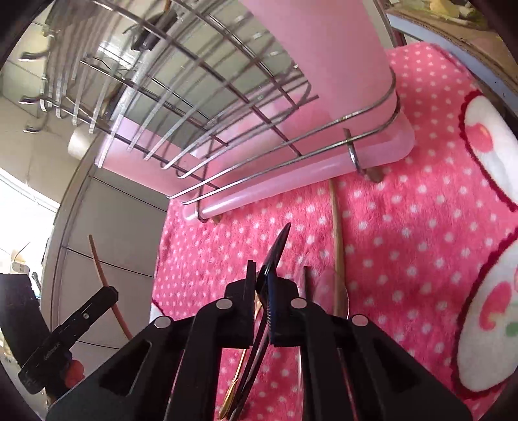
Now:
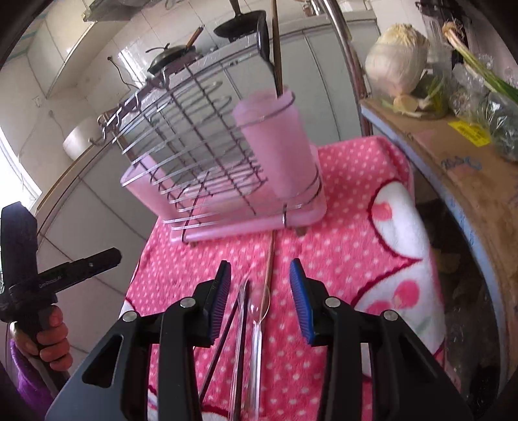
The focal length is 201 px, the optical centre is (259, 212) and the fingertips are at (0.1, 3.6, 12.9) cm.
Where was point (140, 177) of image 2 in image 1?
[109, 148]
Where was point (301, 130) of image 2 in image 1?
out of view
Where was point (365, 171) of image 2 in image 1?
[437, 81]
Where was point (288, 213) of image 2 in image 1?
[356, 144]
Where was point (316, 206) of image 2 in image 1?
[399, 129]
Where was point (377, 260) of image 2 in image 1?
[495, 216]
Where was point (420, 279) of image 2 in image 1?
out of view
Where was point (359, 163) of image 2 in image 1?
[424, 71]
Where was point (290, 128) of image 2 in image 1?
out of view
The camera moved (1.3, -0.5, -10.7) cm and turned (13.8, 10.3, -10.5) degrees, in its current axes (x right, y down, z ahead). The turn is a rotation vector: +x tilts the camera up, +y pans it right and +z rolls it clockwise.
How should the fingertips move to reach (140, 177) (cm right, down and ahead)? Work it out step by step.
Match in image 1: (109, 148)
Lens distortion: too large to triangulate
Depth ≈ 23.7 cm
Right of the camera ≈ -16.4 cm
Down from the camera ≈ -4.9 cm
Offset = (right, down, depth) - fingertips = (-16.4, -4.9, 23.7) - (0.1, 3.6, 12.9) = (-16.5, -8.5, 10.8) cm
Is that point where the fingertips would close? no
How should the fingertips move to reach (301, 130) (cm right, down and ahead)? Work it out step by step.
Match in image 1: out of view, so can't triangulate
Depth ≈ 17.6 cm
Right of the camera ≈ 3.9 cm
Down from the camera ≈ -7.8 cm
Offset = (right, down, depth) - fingertips = (3.9, -7.8, 17.6) - (0.1, 3.6, 12.9) = (3.8, -11.4, 4.7) cm
Is that point where the fingertips would close? no
